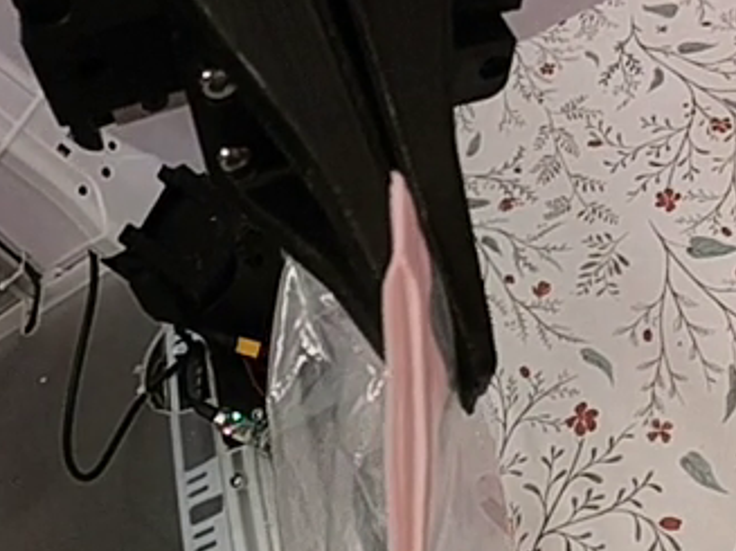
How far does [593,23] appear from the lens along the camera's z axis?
2.020ft

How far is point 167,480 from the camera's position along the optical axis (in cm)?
53.4

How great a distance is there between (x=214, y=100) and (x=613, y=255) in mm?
392

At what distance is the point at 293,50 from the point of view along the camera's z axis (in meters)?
0.103

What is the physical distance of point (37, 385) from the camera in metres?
0.668

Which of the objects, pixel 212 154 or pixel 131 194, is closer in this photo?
pixel 212 154

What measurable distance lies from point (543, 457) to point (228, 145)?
0.334 metres

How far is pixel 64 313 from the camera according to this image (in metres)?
0.714

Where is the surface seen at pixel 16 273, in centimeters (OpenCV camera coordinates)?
(-36.5, -0.2, 74.2)

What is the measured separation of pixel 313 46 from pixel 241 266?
0.437 meters

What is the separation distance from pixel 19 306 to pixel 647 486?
64.3 centimetres

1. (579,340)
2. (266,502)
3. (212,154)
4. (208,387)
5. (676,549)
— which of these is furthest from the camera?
(208,387)

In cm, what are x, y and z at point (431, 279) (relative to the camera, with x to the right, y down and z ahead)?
(0.8, 0.1, 10.1)

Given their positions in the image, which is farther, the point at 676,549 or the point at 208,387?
the point at 208,387

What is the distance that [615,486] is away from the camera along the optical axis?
0.391 meters

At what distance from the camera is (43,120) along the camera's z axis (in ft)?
1.382

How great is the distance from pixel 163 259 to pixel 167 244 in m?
0.010

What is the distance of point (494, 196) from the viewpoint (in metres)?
0.550

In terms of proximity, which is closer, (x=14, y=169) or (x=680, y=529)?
(x=680, y=529)

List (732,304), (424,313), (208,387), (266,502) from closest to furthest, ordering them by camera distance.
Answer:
(424,313), (732,304), (266,502), (208,387)

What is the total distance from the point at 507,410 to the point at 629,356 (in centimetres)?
7.9

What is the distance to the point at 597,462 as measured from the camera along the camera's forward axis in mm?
403

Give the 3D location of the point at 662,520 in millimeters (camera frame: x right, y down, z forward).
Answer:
(153, 129, 367)
